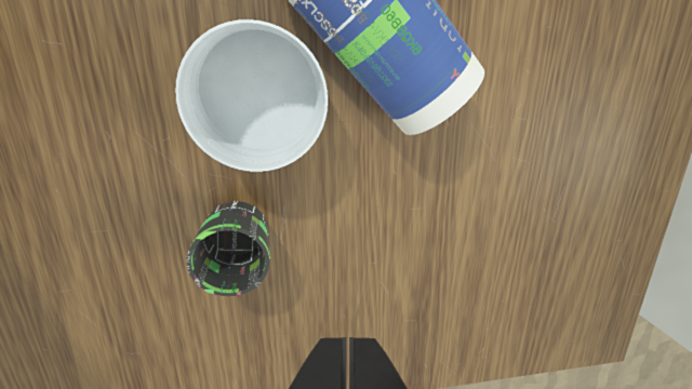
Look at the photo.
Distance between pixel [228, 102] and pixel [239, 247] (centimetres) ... 11.9cm
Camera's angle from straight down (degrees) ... 22°
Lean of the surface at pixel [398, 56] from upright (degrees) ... 71°
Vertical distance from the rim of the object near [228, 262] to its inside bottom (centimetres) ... 5.1cm
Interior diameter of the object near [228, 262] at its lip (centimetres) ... 4.9cm
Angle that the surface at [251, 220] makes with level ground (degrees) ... 87°
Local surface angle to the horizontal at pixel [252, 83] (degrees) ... 0°
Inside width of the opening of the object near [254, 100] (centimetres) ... 8.4cm
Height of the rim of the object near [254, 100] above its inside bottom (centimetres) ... 5.5cm
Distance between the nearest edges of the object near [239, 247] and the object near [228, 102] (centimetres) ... 4.2cm
